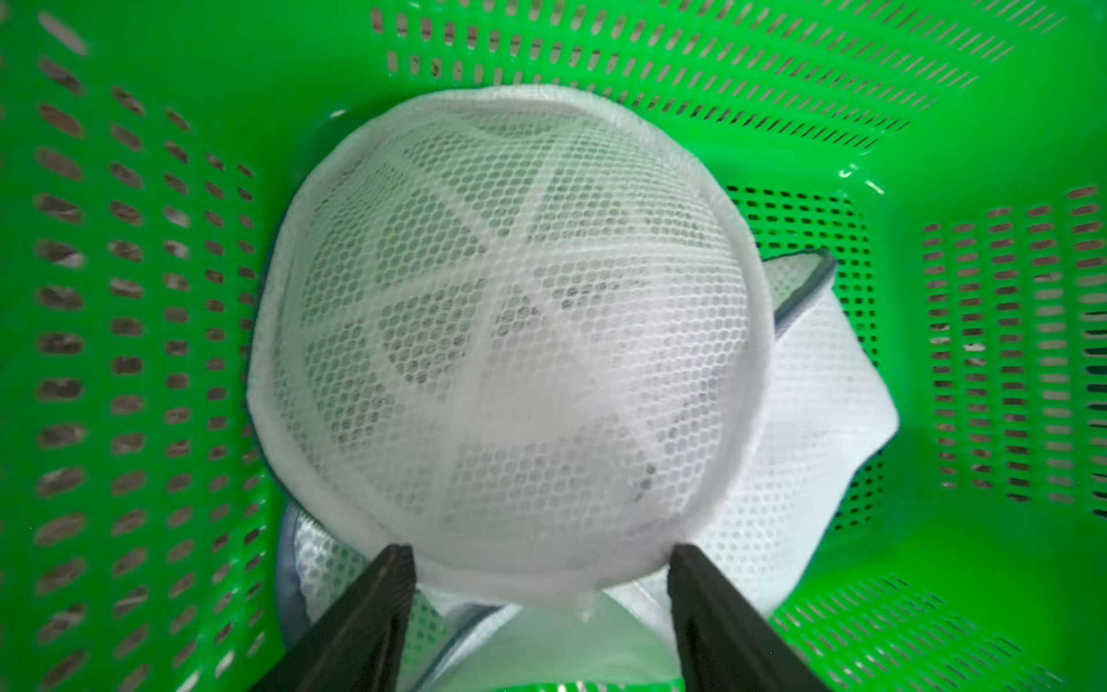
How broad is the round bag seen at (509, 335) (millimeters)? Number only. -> 141
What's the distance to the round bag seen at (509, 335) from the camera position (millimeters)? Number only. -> 94
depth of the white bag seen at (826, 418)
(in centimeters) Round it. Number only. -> 13
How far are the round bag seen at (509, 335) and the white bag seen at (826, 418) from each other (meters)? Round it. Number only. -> 0.11
